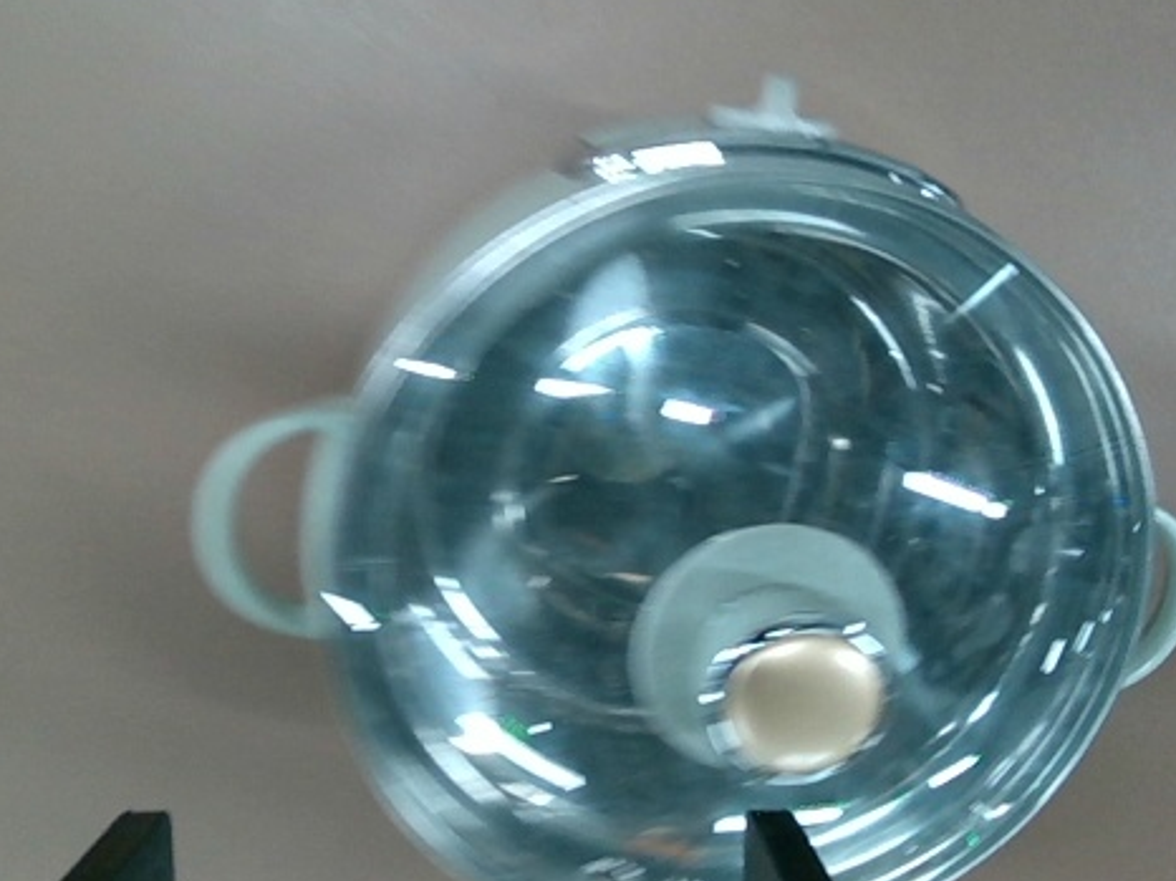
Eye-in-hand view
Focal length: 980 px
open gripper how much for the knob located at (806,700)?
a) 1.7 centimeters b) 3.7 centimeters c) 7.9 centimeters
b)
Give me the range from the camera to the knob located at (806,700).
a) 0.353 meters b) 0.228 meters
b)
